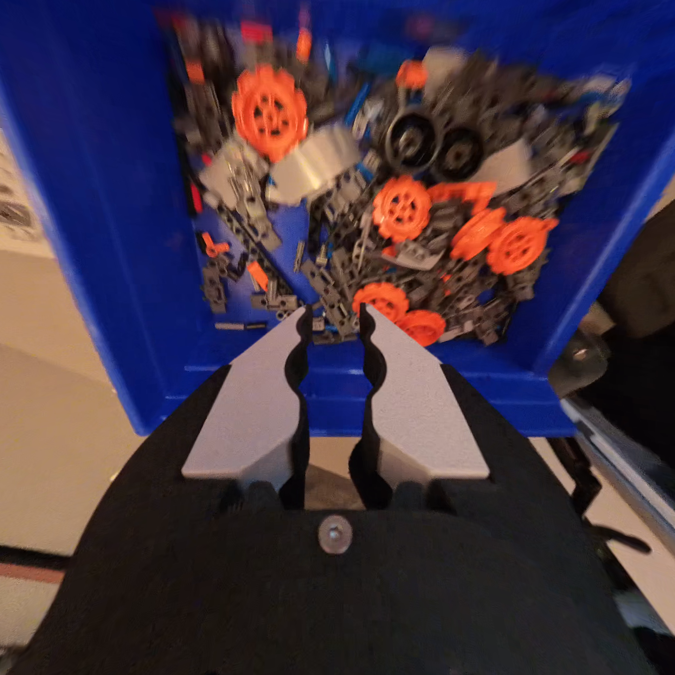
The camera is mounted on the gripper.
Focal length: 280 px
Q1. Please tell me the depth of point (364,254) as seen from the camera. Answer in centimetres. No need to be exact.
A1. 20

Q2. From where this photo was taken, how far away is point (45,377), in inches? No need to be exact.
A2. 22

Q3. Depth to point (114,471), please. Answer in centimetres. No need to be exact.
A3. 76

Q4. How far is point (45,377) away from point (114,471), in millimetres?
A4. 338

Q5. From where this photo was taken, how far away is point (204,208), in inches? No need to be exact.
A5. 8

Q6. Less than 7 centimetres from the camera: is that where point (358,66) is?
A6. No

